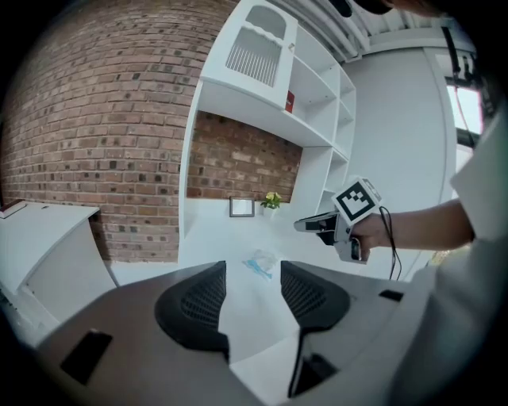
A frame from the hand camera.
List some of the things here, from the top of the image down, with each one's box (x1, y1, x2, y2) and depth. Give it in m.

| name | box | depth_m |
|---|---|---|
| red box | [286, 91, 294, 113] | 0.562 |
| potted plant | [260, 192, 281, 219] | 0.703 |
| picture frame | [229, 197, 255, 217] | 0.667 |
| clear plastic bag | [242, 250, 278, 280] | 0.350 |

